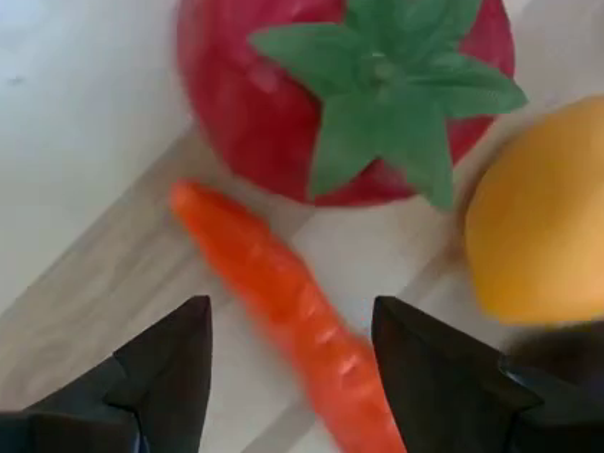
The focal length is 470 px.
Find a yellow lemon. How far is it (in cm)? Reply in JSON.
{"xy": [591, 213], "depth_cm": 11.8}
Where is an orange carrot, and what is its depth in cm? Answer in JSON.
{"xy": [292, 321], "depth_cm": 12.9}
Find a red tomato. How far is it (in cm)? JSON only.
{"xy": [340, 76], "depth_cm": 7.4}
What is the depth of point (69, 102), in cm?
12.0
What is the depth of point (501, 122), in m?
0.156
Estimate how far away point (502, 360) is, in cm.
7.3
